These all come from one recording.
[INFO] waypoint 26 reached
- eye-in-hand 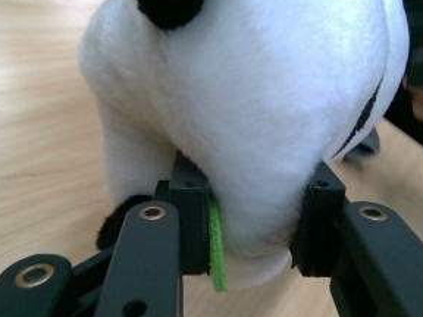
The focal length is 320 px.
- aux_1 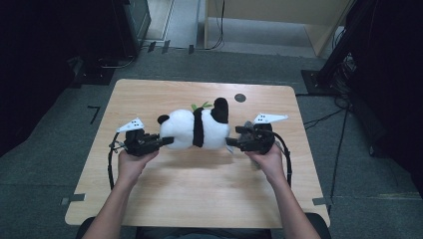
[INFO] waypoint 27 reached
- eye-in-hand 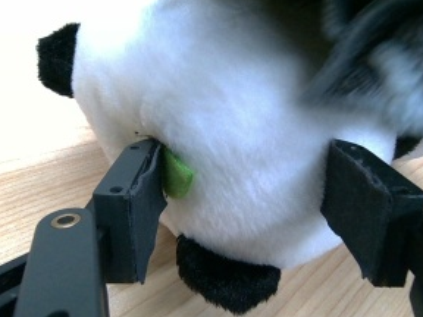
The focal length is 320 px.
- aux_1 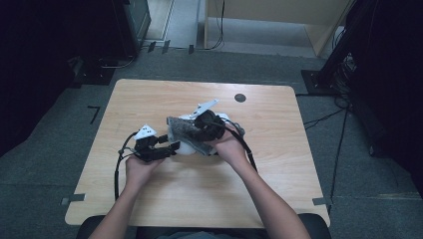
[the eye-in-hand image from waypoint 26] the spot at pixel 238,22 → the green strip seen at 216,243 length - 6 cm.
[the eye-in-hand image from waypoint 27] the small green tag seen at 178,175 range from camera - 9 cm.
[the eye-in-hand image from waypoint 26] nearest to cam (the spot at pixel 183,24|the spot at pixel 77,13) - The spot at pixel 183,24.
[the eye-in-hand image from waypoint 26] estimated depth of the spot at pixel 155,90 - 8 cm.
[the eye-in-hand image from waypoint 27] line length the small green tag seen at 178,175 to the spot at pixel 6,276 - 5 cm.
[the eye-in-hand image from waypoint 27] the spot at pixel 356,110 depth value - 10 cm.
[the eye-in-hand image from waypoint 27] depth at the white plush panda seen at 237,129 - 10 cm.
